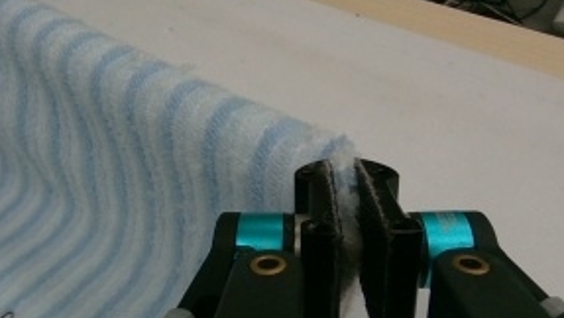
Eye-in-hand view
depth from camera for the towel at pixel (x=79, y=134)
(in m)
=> 0.192 m
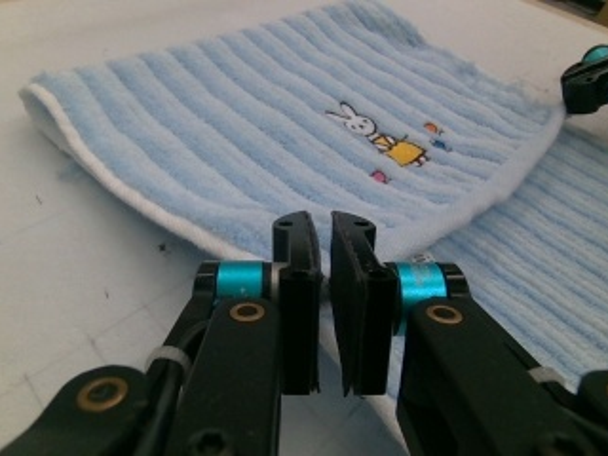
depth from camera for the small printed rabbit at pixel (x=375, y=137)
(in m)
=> 0.224 m
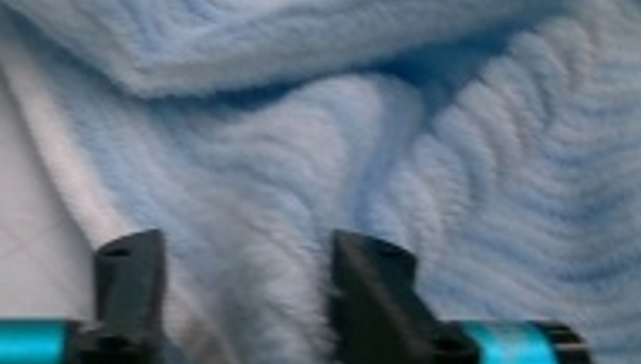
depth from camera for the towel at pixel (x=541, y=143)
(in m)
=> 0.178 m
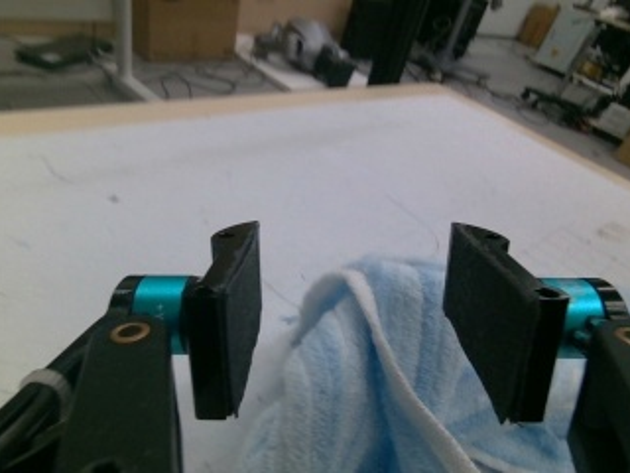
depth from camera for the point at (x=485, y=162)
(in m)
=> 0.462 m
